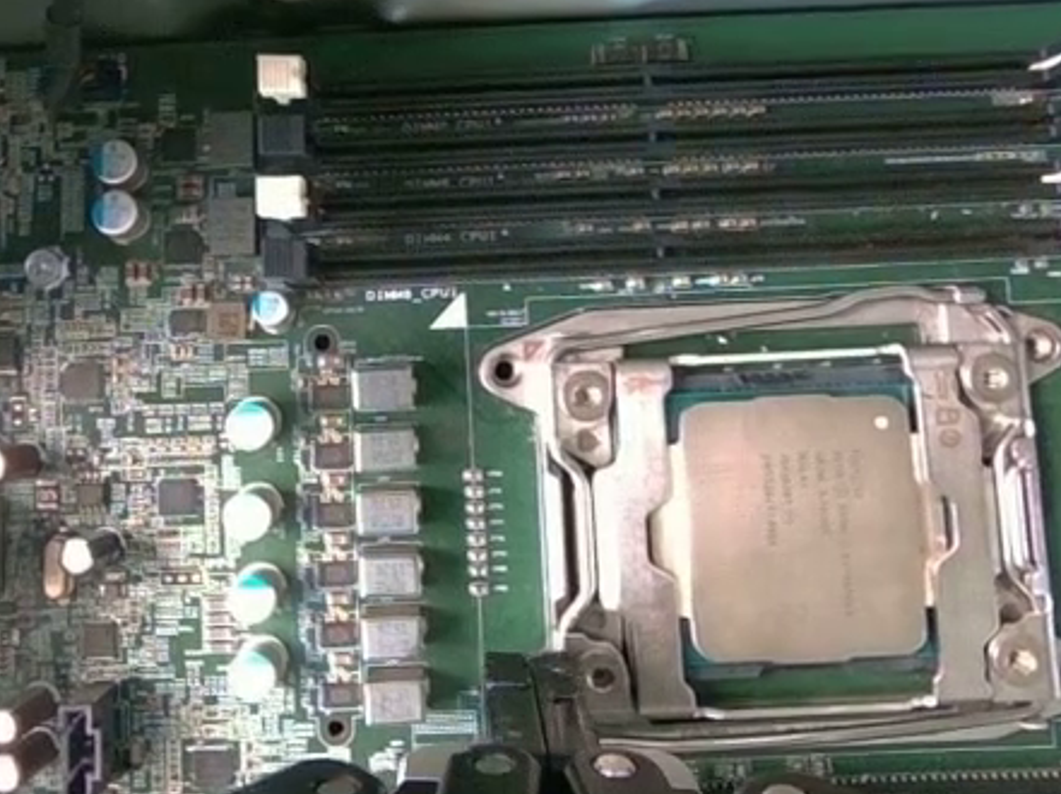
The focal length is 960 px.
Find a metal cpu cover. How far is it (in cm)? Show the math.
Pixel: (826, 511)
Endpoints: (548, 542), (1039, 505)
Span in the image = sqrt((1039 - 548)**2 + (542 - 505)**2) = 492 px
Actual span ~ 8.2 cm
Distance = focal length * actual span / span in the image = 960 * 8.2 / 492 = 16.0 cm
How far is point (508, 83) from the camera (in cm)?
17.1
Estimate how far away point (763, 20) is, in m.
0.174
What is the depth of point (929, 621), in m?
0.158
